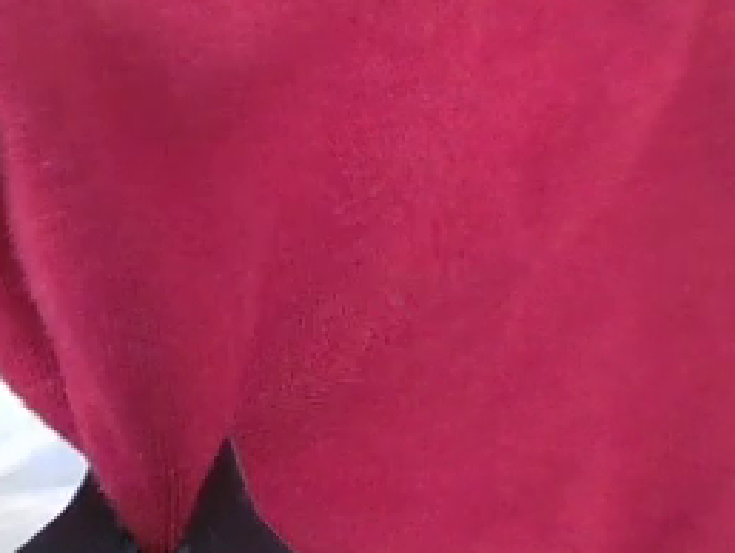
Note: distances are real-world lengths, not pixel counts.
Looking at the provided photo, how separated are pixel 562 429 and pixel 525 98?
0.061 meters

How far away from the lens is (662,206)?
0.689 feet

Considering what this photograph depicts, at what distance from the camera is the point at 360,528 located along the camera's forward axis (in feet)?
0.692

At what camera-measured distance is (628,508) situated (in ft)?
0.708

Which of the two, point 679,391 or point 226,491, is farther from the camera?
point 679,391

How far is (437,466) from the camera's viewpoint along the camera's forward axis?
211 millimetres

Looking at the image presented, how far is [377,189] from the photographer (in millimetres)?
187

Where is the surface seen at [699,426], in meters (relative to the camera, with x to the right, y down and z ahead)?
(0.061, 0.028, 0.215)

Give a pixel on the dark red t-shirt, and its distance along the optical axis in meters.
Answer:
[499, 152], 0.199 meters

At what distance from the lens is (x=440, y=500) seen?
21.2 centimetres

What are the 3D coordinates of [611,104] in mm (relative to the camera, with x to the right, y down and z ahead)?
(42, -30, 204)

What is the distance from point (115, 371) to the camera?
10.8 centimetres

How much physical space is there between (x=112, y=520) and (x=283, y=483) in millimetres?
105

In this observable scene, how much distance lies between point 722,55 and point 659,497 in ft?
0.266

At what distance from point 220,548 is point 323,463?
11.0 centimetres

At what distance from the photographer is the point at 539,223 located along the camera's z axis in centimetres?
20.5
